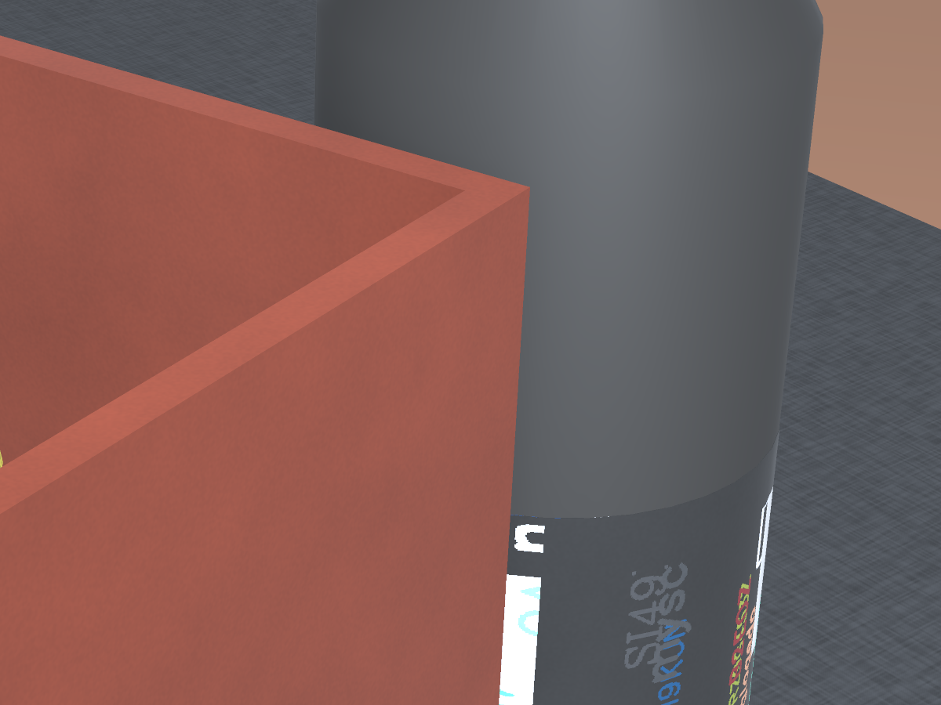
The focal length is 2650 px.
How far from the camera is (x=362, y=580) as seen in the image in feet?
1.337

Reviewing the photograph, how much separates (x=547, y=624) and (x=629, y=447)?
0.122ft

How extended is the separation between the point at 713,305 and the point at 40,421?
129mm

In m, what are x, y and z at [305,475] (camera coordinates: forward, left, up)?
(0.384, 0.024, -0.018)

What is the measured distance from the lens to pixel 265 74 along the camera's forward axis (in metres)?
1.067

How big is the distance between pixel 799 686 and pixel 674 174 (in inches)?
11.45

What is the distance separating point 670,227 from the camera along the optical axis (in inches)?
17.10

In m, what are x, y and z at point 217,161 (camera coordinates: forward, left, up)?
(0.442, 0.042, 0.032)

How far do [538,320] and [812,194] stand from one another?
558 mm

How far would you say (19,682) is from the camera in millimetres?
336

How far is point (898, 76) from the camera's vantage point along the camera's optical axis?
364.1 cm

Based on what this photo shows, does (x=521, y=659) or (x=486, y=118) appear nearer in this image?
(x=486, y=118)

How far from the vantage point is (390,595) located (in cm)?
41.7

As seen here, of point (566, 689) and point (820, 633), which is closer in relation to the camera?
point (566, 689)

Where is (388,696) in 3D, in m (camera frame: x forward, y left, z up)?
(0.426, 0.013, -0.055)

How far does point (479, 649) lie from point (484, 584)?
0.51 inches

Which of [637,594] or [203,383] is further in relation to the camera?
[637,594]

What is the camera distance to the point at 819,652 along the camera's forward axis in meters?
0.706

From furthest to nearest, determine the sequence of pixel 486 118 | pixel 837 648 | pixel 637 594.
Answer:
1. pixel 837 648
2. pixel 637 594
3. pixel 486 118

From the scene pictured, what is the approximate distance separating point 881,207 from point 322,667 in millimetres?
605

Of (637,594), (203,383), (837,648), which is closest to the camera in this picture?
(203,383)

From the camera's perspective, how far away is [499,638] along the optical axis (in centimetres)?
45.6

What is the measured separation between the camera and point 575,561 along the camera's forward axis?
0.460 m
